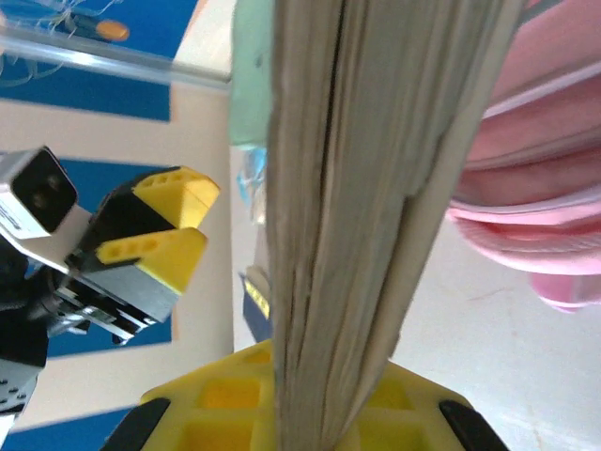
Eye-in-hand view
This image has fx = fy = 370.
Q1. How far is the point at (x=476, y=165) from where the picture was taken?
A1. 26.8 centimetres, roughly.

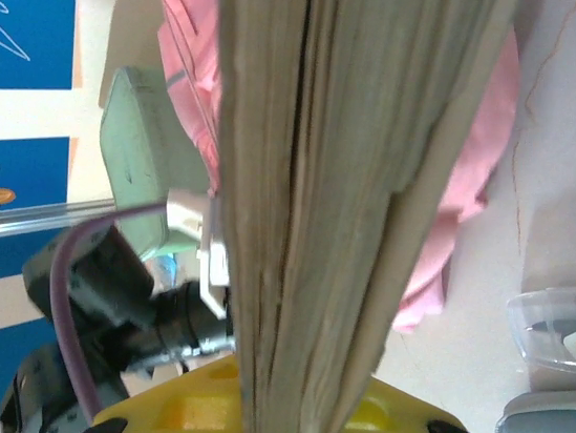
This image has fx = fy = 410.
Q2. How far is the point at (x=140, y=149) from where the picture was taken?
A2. 54.4 centimetres, roughly.

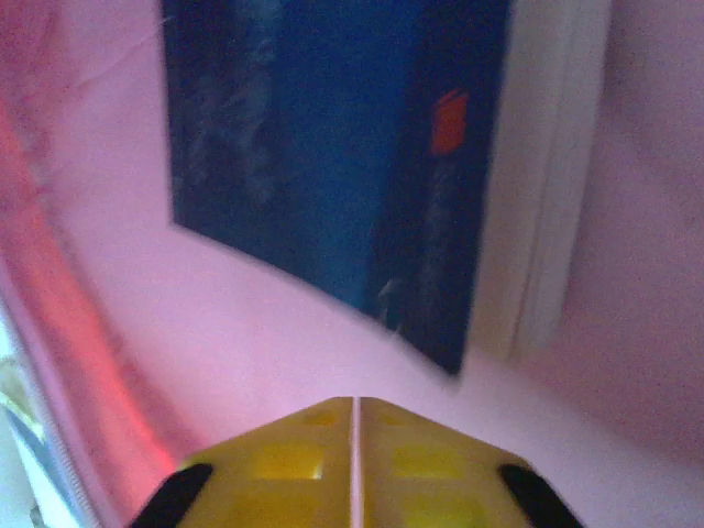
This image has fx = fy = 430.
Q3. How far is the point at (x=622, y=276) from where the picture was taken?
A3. 10.5 centimetres, roughly.

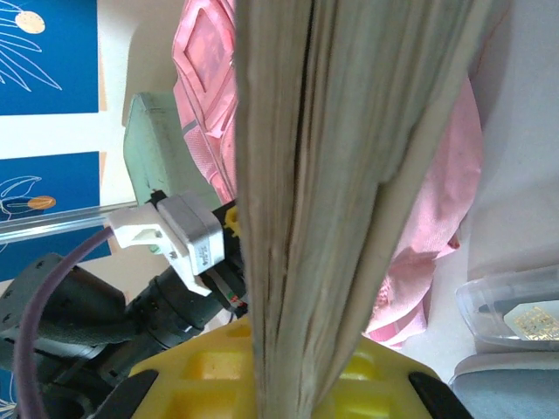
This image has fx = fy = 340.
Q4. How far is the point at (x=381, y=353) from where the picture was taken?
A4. 7.0 centimetres, roughly.

